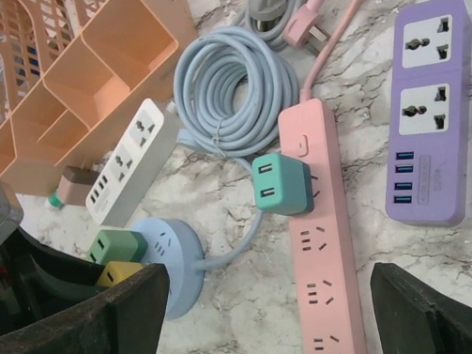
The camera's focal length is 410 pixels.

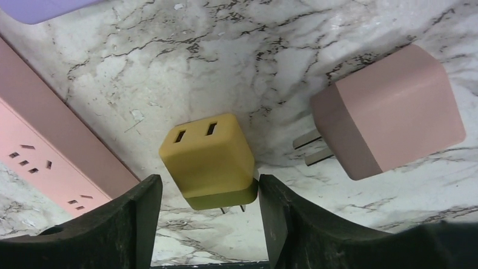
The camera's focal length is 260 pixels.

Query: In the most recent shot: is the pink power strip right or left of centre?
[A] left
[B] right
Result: A
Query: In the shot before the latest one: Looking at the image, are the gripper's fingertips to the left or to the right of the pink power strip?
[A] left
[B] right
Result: A
